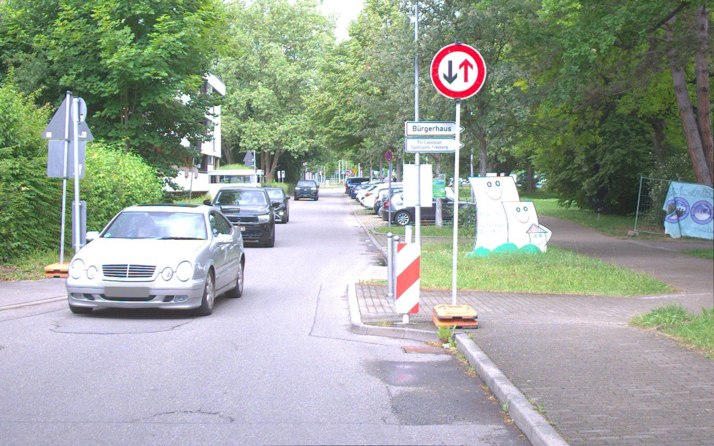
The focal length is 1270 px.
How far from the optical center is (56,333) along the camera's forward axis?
1355cm

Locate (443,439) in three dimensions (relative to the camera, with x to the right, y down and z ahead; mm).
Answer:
(562, 1384, 8019)

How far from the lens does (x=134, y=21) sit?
3430 centimetres

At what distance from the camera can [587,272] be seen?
23.5 meters

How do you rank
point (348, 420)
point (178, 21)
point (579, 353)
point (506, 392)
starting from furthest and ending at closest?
1. point (178, 21)
2. point (579, 353)
3. point (506, 392)
4. point (348, 420)

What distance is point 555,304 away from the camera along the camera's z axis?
17774mm

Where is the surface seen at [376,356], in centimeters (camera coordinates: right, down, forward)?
(20, 129, 1197)

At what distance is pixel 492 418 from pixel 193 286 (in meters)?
7.21

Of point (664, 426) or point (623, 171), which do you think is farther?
point (623, 171)

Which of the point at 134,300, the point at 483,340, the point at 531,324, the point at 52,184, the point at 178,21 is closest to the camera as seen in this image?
the point at 483,340

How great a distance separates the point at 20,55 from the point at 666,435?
33.4 metres

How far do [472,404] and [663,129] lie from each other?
43.9 metres

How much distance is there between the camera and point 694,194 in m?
41.8

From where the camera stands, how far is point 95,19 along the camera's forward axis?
35.2 metres

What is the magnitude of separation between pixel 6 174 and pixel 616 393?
14.2 meters

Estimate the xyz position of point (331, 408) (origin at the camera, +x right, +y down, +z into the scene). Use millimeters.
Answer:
(-166, 1346, 9095)

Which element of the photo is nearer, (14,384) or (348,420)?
(348,420)

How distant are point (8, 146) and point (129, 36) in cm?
1342

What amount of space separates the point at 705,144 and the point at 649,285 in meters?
21.9

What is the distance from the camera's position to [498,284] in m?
20.7

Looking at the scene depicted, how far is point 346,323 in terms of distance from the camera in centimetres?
1476

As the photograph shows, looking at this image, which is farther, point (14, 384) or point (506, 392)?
point (14, 384)

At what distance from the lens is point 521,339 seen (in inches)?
484
